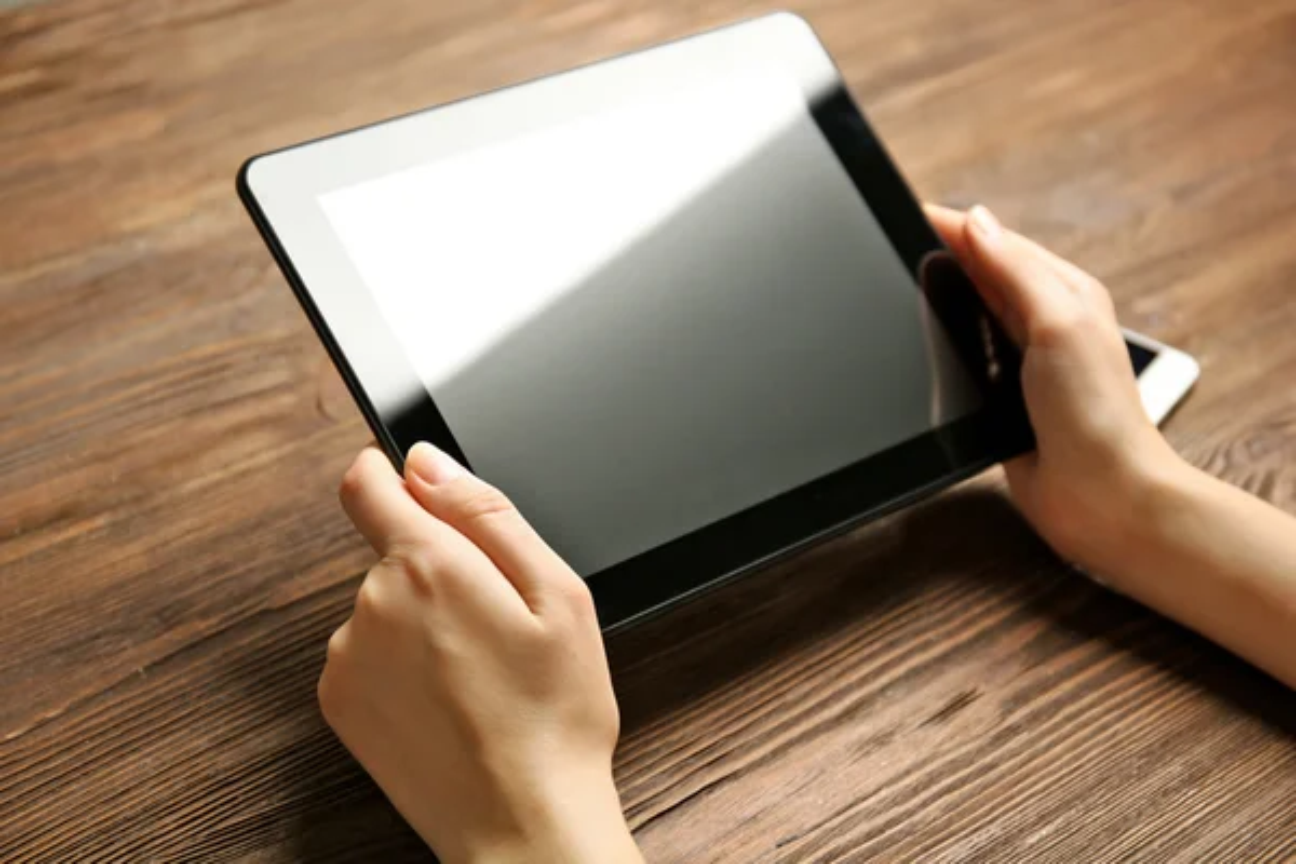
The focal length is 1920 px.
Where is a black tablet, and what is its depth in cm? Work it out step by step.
Pixel: (653, 307)
Edge pixels: (245, 197), (1022, 411)
Size in pixels = sqrt((1022 - 245)^2 + (411 - 197)^2) = 806 px
True size ≈ 26.9 cm
Depth = focal length * true size / size in pixels = 1920 * 26.9 / 806 = 64.1 cm
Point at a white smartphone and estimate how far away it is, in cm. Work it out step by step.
Pixel: (1161, 374)
Edge pixels: (1141, 333), (1173, 409)
Size in pixels = sqrt((1173 - 1141)^2 + (409 - 333)^2) = 82 px
True size ≈ 3.2 cm
Depth = focal length * true size / size in pixels = 1920 * 3.2 / 82 = 74.9 cm
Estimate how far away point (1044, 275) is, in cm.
68.6
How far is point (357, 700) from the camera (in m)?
0.567
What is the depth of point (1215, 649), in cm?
65.5
